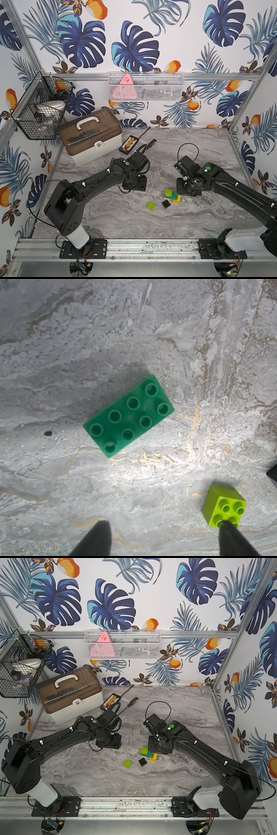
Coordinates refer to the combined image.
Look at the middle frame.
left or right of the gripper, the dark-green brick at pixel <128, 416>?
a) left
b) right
a
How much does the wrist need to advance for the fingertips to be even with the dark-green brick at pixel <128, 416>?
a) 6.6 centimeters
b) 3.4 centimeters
a
